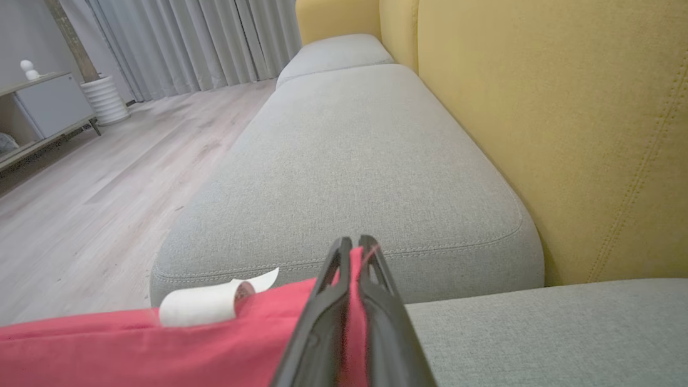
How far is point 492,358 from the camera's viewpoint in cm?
21.0

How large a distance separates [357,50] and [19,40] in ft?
8.244

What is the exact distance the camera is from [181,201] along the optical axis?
1.300 meters

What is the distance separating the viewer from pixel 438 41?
3.039ft

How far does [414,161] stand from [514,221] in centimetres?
18.0

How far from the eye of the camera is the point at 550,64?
1.284ft

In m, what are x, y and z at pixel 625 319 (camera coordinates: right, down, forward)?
(0.226, 0.100, 0.227)

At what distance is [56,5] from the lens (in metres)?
2.375

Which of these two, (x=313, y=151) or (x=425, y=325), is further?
(x=313, y=151)

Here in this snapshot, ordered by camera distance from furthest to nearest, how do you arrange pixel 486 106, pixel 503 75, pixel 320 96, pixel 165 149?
1. pixel 165 149
2. pixel 320 96
3. pixel 486 106
4. pixel 503 75

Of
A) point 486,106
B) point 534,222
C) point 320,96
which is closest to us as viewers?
point 534,222

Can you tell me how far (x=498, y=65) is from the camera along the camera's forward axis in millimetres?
541

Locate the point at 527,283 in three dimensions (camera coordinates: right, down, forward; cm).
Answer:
(23.6, 11.5, 38.0)

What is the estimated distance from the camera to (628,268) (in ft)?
1.102

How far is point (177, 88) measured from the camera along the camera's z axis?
130.23 inches

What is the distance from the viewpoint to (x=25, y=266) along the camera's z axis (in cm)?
108.1

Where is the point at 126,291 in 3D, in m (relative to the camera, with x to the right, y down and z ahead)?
(-0.636, 0.285, 0.881)

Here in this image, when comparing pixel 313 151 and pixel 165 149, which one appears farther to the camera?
pixel 165 149

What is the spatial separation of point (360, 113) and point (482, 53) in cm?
27.4

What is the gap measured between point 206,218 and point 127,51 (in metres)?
3.560

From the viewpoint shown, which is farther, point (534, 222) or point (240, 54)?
point (240, 54)

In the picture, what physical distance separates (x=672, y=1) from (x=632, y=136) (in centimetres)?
11.3

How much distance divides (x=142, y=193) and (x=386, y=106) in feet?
4.080
